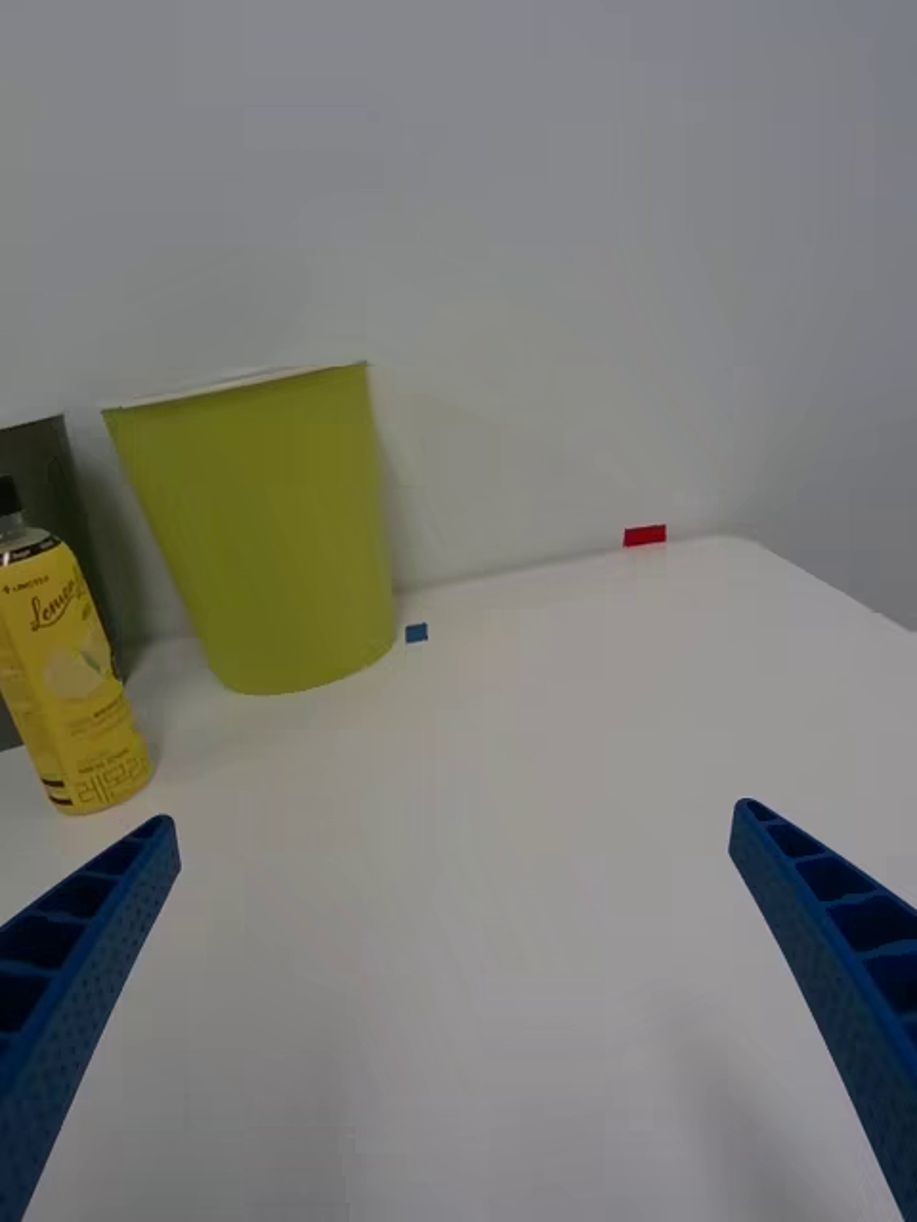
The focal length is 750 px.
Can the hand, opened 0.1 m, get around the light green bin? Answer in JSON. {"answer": false}
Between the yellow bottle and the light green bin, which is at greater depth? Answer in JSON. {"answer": "light green bin"}
